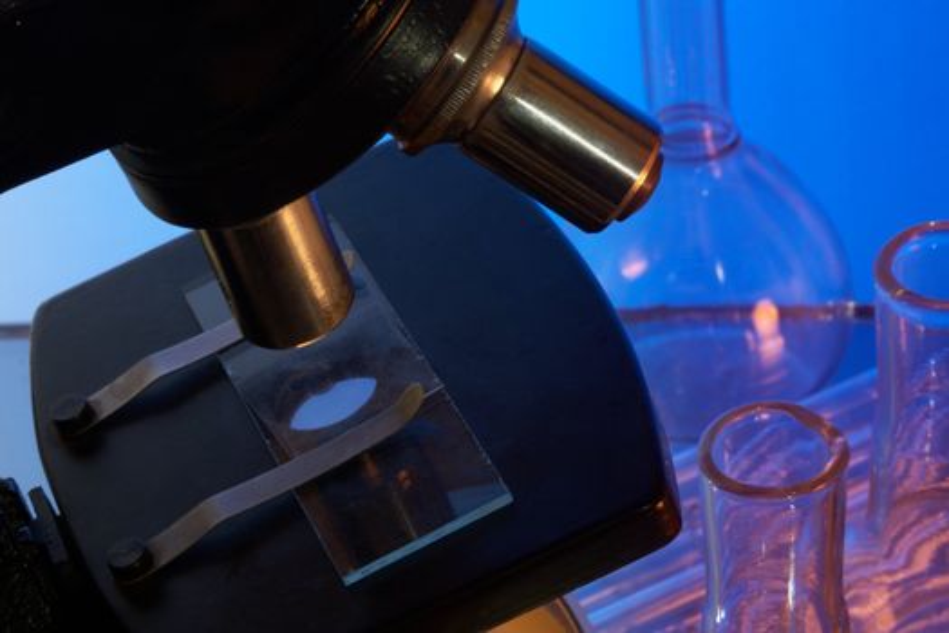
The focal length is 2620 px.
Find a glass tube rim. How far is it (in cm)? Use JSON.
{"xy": [787, 491], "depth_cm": 39.3}
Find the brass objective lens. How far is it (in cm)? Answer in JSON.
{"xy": [282, 275], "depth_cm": 37.7}
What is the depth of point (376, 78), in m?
0.35
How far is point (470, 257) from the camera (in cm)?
44.9
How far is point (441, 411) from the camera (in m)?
0.42
